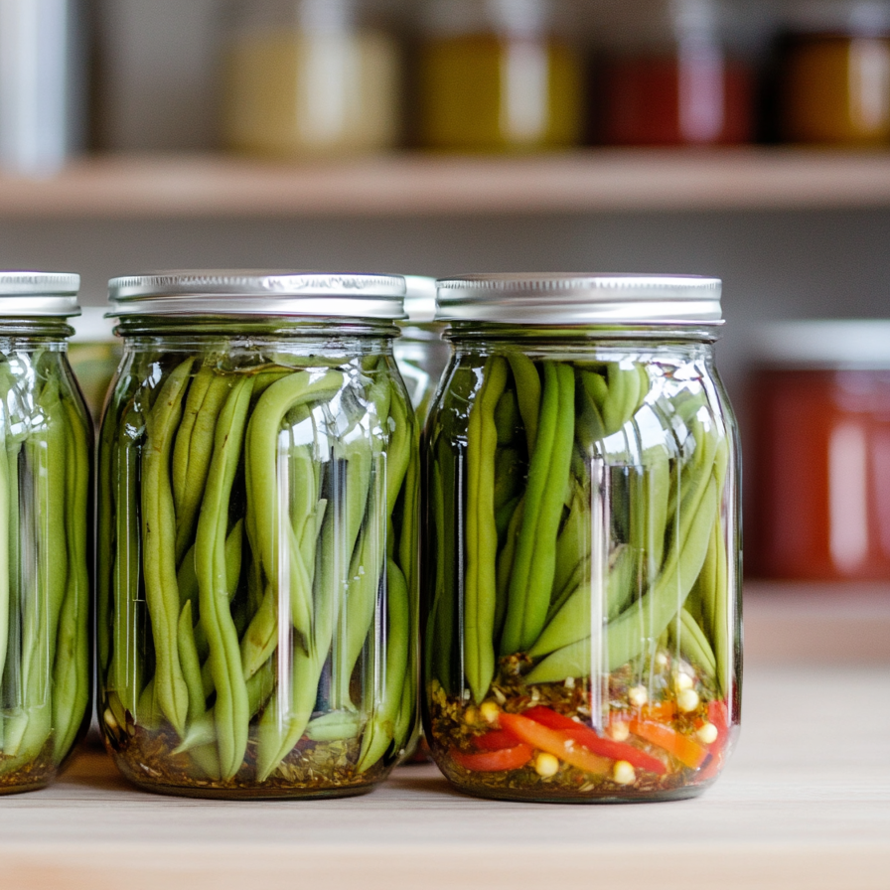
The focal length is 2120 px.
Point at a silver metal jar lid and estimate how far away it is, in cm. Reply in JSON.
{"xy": [261, 294], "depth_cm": 64.9}
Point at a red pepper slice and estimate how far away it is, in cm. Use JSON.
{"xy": [595, 739], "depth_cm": 64.7}
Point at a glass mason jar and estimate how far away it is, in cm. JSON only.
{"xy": [582, 539], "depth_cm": 64.7}
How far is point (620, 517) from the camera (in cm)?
64.8
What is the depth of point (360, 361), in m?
0.67
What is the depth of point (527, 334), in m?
0.66
